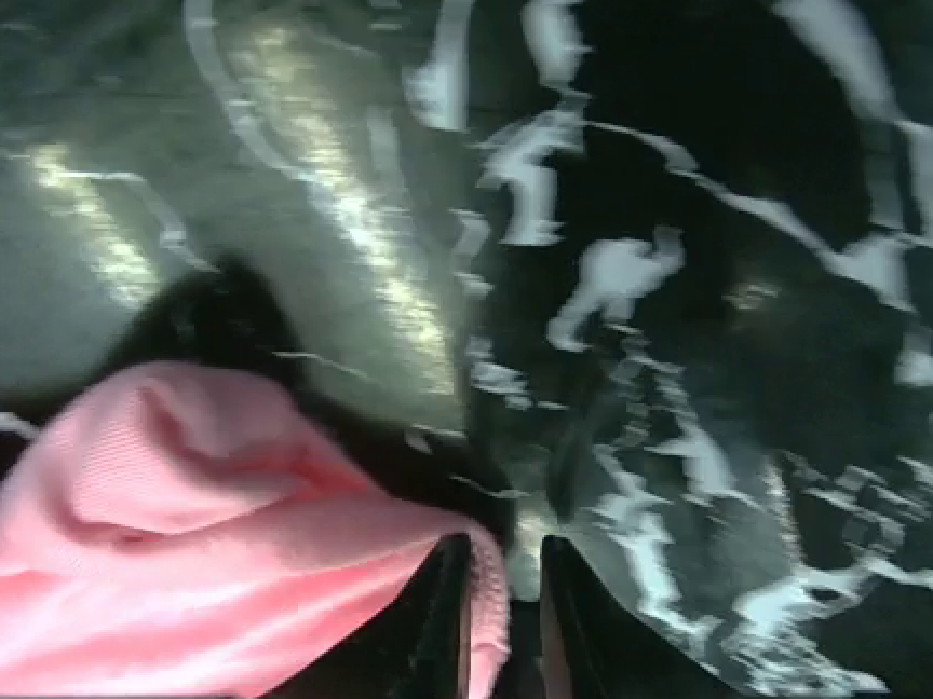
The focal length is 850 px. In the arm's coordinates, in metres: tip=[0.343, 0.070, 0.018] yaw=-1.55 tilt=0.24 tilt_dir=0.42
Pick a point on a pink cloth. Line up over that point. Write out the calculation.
Pink cloth: at (182, 544)
Where the gripper would land: (508, 529)
Offset right in the image ≈ -0.057 m
Offset up in the image ≈ 0.002 m
Image right, in the arm's axes = (cos(yaw), sin(yaw)) = (cos(-1.55), sin(-1.55)) = (0.021, -1.000)
Image up, in the arm's axes = (-sin(yaw), cos(yaw)) = (1.000, 0.021)
Move = offset right × image right + offset up × image up = -0.057 × (0.021, -1.000) + 0.002 × (1.000, 0.021) = (0.001, 0.057) m
New position = tip + move = (0.343, 0.070) + (0.001, 0.057) = (0.344, 0.127) m
Distance to move = √(0.001² + 0.057²) = 0.057 m
Lined up before the move (within 0.02 m)? 0.057 ≥ 0.02, so no
